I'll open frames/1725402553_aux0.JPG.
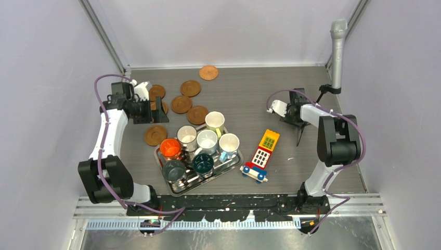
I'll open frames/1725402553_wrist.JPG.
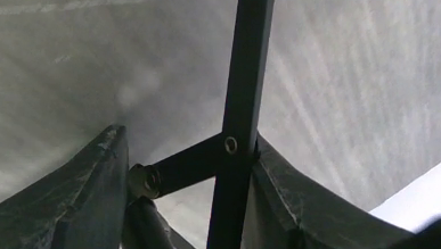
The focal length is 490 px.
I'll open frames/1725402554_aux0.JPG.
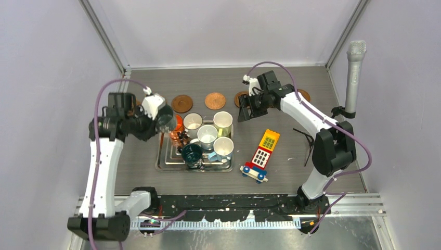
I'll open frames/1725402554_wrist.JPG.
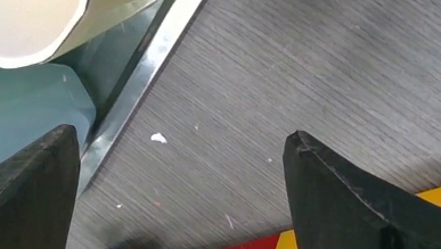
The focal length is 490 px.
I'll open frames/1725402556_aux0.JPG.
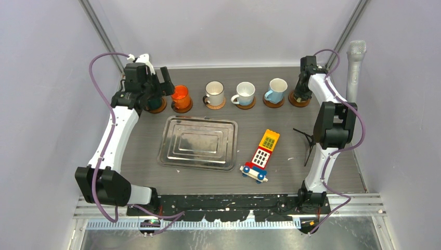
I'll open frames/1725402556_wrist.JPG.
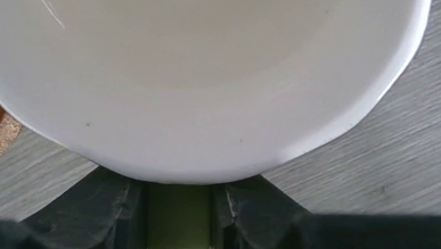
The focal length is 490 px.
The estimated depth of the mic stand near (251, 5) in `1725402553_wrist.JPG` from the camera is 11.6 cm.
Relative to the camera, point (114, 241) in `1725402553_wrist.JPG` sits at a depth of 12.2 cm.
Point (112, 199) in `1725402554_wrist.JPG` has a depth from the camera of 32.9 cm.
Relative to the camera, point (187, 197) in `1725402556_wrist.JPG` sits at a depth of 11.1 cm.
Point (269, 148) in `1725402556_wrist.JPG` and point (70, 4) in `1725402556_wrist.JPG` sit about 6.0 cm from each other.
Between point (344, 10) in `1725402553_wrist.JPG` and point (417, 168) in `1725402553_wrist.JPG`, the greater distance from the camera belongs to point (417, 168) in `1725402553_wrist.JPG`.
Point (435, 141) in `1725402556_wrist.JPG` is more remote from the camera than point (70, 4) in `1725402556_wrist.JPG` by 12.2 cm.
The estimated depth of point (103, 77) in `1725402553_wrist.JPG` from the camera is 13.1 cm.
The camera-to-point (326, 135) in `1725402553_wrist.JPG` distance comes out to 22.2 cm.
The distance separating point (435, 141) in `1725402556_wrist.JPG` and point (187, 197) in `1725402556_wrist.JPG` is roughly 16.7 cm.
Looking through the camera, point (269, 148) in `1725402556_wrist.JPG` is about 9.7 cm away.
